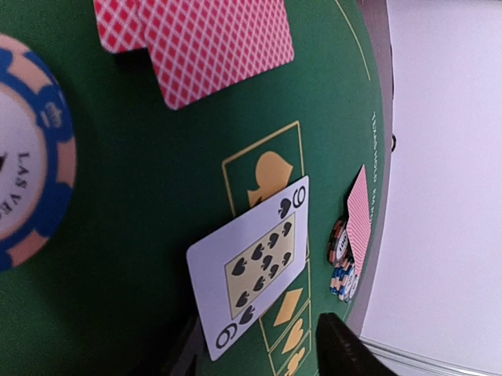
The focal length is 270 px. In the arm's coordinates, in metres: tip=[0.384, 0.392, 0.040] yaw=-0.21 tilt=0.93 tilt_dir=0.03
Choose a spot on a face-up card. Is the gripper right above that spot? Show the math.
Face-up card: at (243, 265)
Going straight down, the gripper lands at: (221, 309)
Gap right in the image: about 0.014 m
Gap up in the image: about 0.016 m
Image right, in the arm's axes = (cos(yaw), sin(yaw)) = (cos(-0.21), sin(-0.21)) = (0.978, -0.208)
Image up, in the arm's axes = (-sin(yaw), cos(yaw)) = (0.208, 0.978)
Move = gap right * image right + gap up * image up = 0.014 * (0.978, -0.208) + 0.016 * (0.208, 0.978) = (0.017, 0.013) m
Goal = tip + move = (0.384, 0.392) + (0.017, 0.013) = (0.401, 0.405) m
Distance to move = sqrt(0.017^2 + 0.013^2) = 0.021 m
Lined up (within 0.02 m)? 0.021 >= 0.02, so no
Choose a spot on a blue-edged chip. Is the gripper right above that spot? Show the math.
Blue-edged chip: at (37, 139)
Going straight down, the gripper lands at: (221, 309)
Gap right in the image: about -0.056 m
Gap up in the image: about 0.075 m
Image right, in the arm's axes = (cos(yaw), sin(yaw)) = (cos(-0.21), sin(-0.21)) = (0.978, -0.208)
Image up, in the arm's axes = (-sin(yaw), cos(yaw)) = (0.208, 0.978)
Move = gap right * image right + gap up * image up = -0.056 * (0.978, -0.208) + 0.075 * (0.208, 0.978) = (-0.039, 0.085) m
Goal = tip + move = (0.384, 0.392) + (-0.039, 0.085) = (0.345, 0.477) m
Distance to move = sqrt((-0.039)^2 + 0.085^2) = 0.094 m
Lined up (within 0.02 m)? 0.094 >= 0.02, so no
